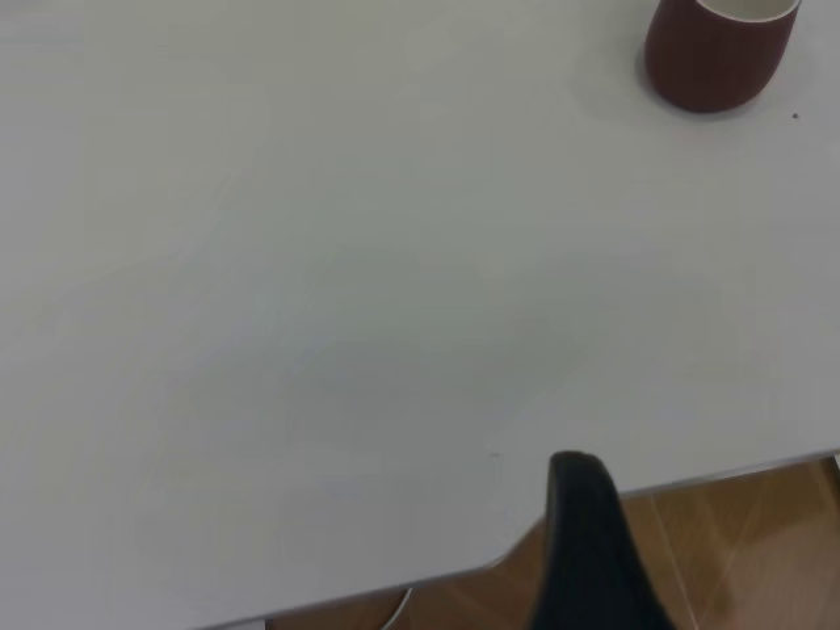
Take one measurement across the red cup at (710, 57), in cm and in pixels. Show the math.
Physical span: about 9.4 cm
Edge pixels: (645, 57), (781, 57)
Span in the image = 781 - 645 = 136 px
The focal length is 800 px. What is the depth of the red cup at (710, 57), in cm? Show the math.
Depth = focal length * physical span / span in the image = 800 * 9.4 / 136 = 55.3 cm
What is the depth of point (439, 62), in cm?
61.9
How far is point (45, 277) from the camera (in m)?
0.538
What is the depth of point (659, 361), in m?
0.514
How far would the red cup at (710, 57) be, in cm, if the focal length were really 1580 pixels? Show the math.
Depth = focal length * physical span / span in the image = 1580 * 9.4 / 136 = 109.2 cm
